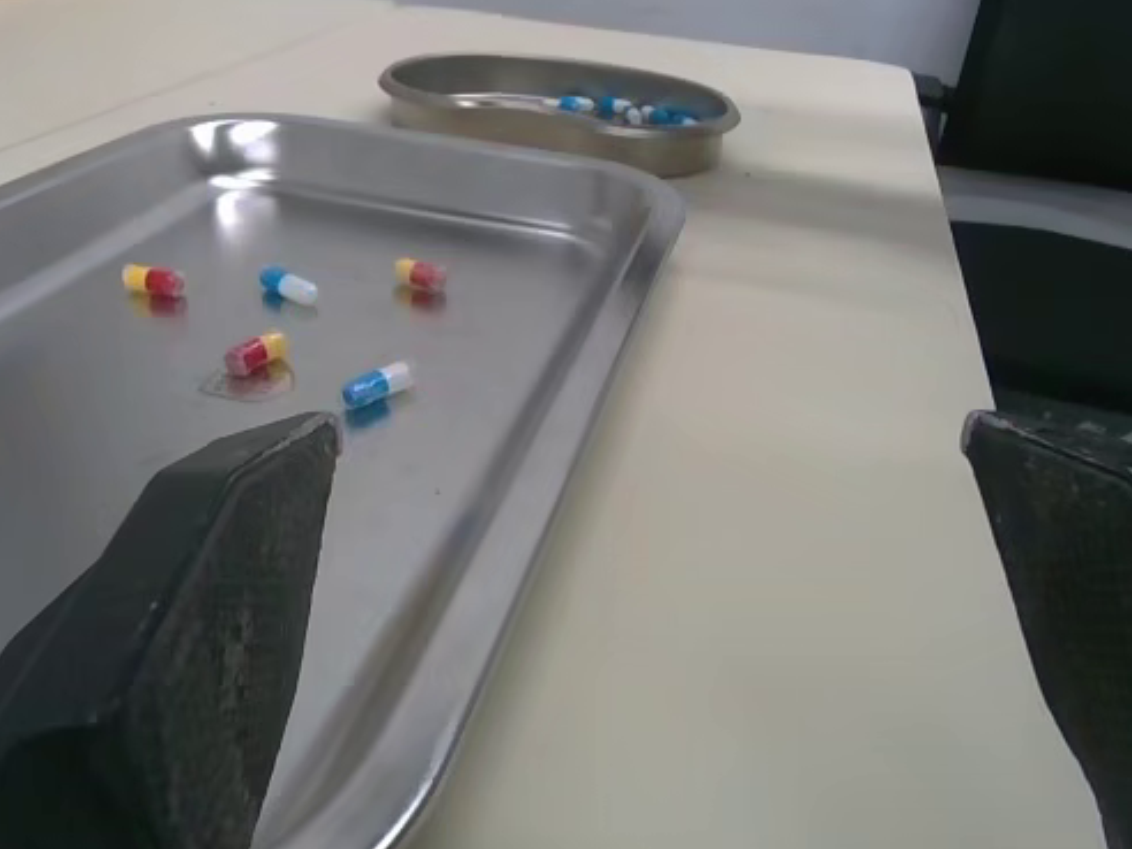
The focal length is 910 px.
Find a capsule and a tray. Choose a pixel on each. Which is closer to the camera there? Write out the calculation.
Capsule: pixel (261, 353), depth ~ 24.8 cm
Tray: pixel (507, 79), depth ~ 50.2 cm
Depths: 24.8 < 50.2
Closer: capsule
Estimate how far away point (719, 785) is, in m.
0.152
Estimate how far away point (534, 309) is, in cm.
29.4
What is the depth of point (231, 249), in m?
0.316
